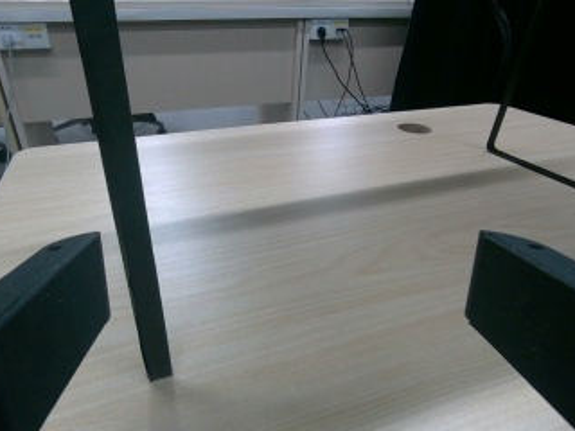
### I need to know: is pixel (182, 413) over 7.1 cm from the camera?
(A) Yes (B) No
(A) Yes

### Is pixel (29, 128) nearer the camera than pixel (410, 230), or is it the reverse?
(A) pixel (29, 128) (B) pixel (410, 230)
(B) pixel (410, 230)

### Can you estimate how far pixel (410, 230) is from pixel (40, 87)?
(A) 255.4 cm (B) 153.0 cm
(B) 153.0 cm

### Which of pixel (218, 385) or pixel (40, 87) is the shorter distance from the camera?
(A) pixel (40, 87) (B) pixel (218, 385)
(B) pixel (218, 385)

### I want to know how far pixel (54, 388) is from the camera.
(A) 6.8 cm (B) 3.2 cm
(A) 6.8 cm

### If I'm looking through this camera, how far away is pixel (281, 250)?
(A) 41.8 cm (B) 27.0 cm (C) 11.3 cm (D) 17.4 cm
(B) 27.0 cm

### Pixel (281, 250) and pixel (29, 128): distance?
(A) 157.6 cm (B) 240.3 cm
(A) 157.6 cm

